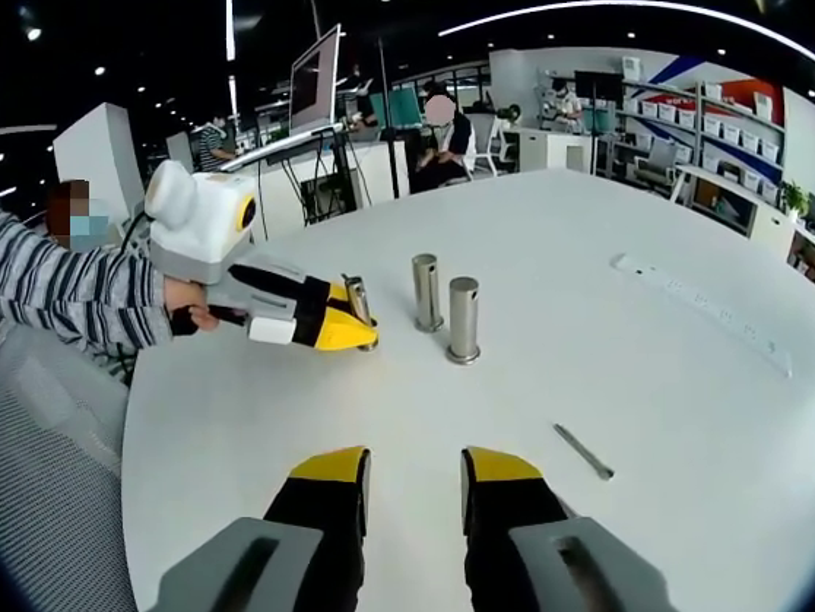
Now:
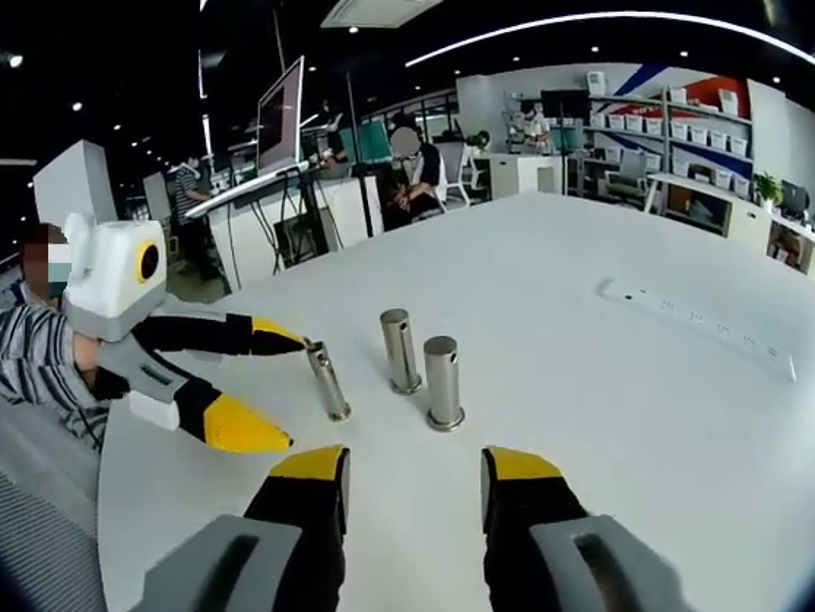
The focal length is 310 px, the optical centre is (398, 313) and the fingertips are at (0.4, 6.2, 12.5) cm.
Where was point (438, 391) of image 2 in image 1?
[458, 326]
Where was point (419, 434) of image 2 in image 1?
[438, 367]
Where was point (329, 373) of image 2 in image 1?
[363, 304]
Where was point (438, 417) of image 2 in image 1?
[457, 350]
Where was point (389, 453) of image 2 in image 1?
[409, 386]
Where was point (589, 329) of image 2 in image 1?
[600, 296]
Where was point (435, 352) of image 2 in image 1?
[459, 289]
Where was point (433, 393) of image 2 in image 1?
[453, 329]
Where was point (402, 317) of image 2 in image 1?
[431, 261]
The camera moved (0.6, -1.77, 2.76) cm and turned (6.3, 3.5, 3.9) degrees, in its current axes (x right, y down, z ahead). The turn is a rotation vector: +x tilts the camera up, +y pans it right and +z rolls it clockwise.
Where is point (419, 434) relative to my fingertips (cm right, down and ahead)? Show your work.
Same point in image 1: (438, 367)
Lens distortion: too large to triangulate
Depth ≈ 19.6 cm
Right of the camera ≈ 1.4 cm
Down from the camera ≈ 8.1 cm
From the fingertips = (right, down, depth) - fingertips = (1.4, 8.1, 19.6) - (0.4, 6.2, 12.5) = (1.0, 1.9, 7.1) cm
Between the fingers? no
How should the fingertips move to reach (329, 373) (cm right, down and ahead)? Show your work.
Same point in image 1: (363, 304)
Lens distortion: small
With the camera's turn undone = (363, 304) rotated by (-6.3, -3.5, -3.9) degrees = (344, 341)
Shift in y = 341 - 373 = -32 px
Pixels from centre = 341 - 313 = 28 px
Depth = (focal length · move down - pixels from centre · move ahead) / shift = (310 · (-1.77) - 28 · 2.76) / (-32) = (-548.7 - 77.28) / (-32) = -625.98 / (-32) = 19.6 cm
Right of the camera ≈ -4.5 cm
Down from the camera ≈ 3.9 cm
From the fingertips = (right, down, depth) - fingertips = (-4.5, 3.9, 19.6) - (0.4, 6.2, 12.5) = (-4.9, -2.3, 7.1) cm
Between the fingers? no
